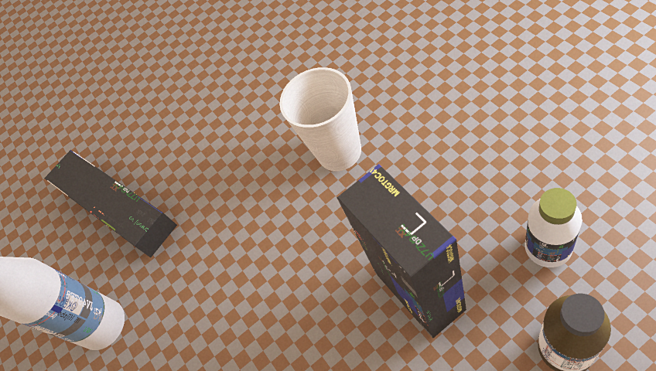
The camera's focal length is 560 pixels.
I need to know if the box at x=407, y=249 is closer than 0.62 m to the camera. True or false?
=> True.
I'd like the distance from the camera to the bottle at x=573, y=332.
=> Around 0.428 m.
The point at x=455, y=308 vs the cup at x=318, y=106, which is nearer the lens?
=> The point at x=455, y=308.
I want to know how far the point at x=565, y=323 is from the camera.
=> Around 0.427 m.
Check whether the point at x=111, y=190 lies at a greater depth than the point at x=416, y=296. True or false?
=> True.
